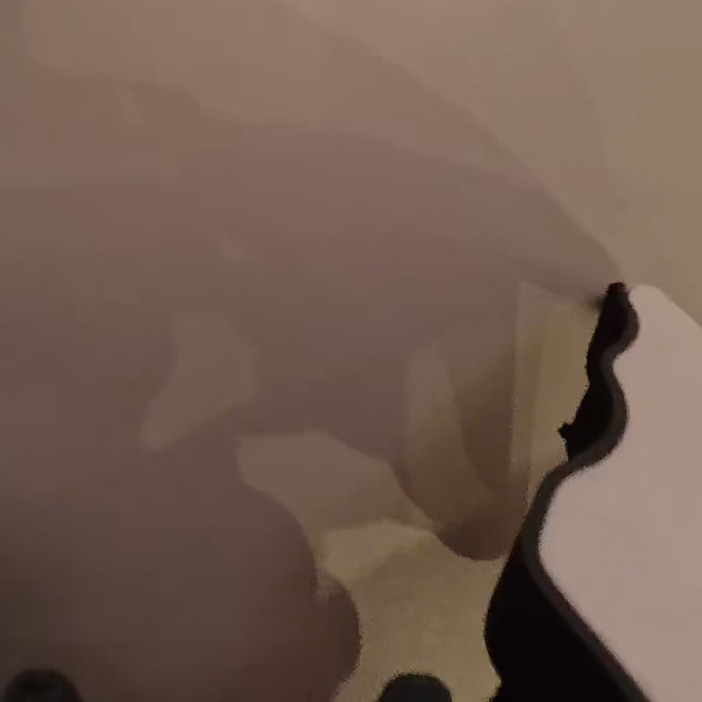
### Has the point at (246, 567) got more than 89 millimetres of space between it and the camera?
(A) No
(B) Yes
B

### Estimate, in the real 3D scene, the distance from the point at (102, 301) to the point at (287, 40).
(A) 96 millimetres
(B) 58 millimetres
B

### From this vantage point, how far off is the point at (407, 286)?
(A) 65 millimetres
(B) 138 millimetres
B

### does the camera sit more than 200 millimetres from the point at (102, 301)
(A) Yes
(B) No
B

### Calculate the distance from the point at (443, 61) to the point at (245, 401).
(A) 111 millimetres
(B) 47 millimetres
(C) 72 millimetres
C

